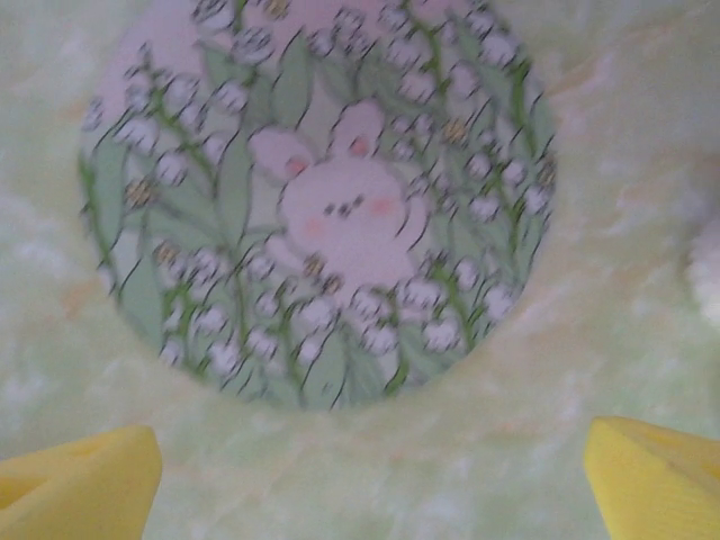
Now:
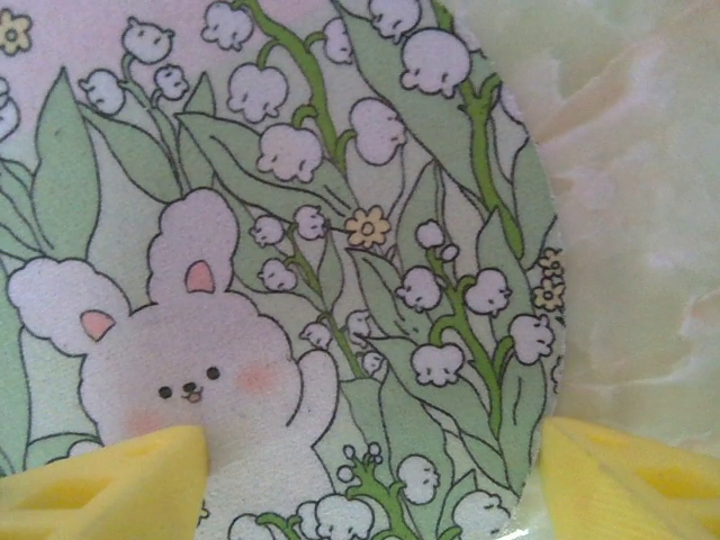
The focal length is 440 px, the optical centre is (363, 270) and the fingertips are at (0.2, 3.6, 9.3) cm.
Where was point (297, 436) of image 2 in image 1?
[400, 243]
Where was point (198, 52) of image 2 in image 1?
[375, 29]
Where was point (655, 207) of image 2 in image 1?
[606, 137]
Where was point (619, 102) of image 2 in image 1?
[590, 80]
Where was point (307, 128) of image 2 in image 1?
[427, 75]
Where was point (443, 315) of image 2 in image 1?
[489, 181]
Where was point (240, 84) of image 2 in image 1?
[394, 48]
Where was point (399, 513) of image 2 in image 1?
[454, 293]
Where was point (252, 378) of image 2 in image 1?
[379, 207]
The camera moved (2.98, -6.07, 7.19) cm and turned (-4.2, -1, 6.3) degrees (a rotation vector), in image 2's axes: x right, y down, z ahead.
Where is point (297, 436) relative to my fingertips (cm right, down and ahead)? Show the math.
Match in image 1: (400, 243)
Lens distortion: small
Corrected for the turn = (400, 243) rotated by (4.2, 1, -6.3) degrees = (403, 206)
Disparity in y = 206 - 436 = -230 px
Pixels from centre = 206 - 270 = -64 px
Depth = (focal length × move down - pixels from centre × move ahead) / disparity = (440 × (-6.07) - (-64) × 7.19) / (-230) = (-2670.8 - (-460.16)) / (-230) = -2210.64 / (-230) = 9.6 cm
Right of the camera = (x - centre x) × depth / focal length = (297 - 363) × 9.6 / 440 = -1.4 cm
Down from the camera = (y - centre y) × depth / focal length = (436 - 270) × 9.6 / 440 = 3.6 cm
From the fingertips = (right, down, depth) - fingertips = (-1.4, 3.6, 9.6) - (0.2, 3.6, 9.3) = (-1.6, 0.0, 0.3) cm
If I closed now, would that point be between the fingertips? yes
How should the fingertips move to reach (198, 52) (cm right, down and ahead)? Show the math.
Match in image 1: (375, 29)
Lens distortion: small
Corrected for the turn = (375, 29) rotated by (4.2, 1, -6.3) degrees = (354, -15)
Disparity in x = 354 - 198 = 156 px
Pixels from centre = 354 - 363 = -9 px
Depth = (focal length × move right - pixels from centre × move ahead) / disparity = (440 × 2.98 - (-9) × 7.19) / 156 = (1311.2 - (-64.71)) / 156 = 1375.91 / 156 = 8.8 cm
Right of the camera = (x - centre x) × depth / focal length = (198 - 363) × 8.8 / 440 = -3.3 cm
Down from the camera = (y - centre y) × depth / focal length = (52 - 270) × 8.8 / 440 = -4.4 cm
From the fingertips = (right, down, depth) - fingertips = (-3.3, -4.4, 8.8) - (0.2, 3.6, 9.3) = (-3.5, -8.0, -0.5) cm
If I closed now, would that point be between the fingertips? no
